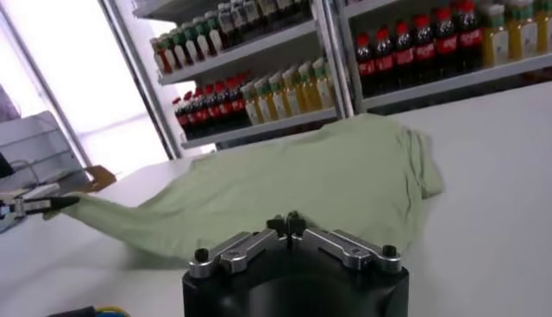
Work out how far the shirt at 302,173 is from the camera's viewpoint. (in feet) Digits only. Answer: 1.7
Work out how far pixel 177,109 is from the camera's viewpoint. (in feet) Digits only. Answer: 5.0
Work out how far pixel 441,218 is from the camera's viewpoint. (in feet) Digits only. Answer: 1.0
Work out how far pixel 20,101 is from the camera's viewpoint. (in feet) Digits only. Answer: 9.1
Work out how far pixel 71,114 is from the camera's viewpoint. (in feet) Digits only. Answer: 9.0
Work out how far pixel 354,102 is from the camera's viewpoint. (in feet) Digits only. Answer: 3.8
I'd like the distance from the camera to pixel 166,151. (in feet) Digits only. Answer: 5.0
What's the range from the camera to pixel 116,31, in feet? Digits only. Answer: 4.4
